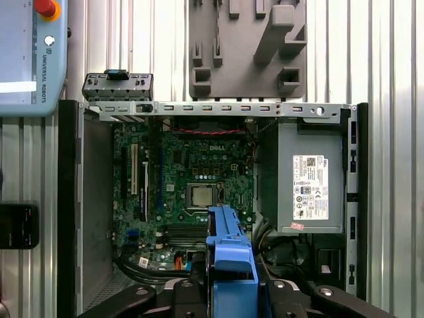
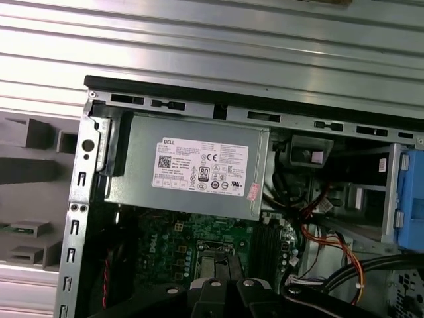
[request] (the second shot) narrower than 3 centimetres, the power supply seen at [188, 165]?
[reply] nope
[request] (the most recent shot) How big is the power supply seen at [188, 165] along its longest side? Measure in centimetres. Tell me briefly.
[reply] around 11.8 centimetres
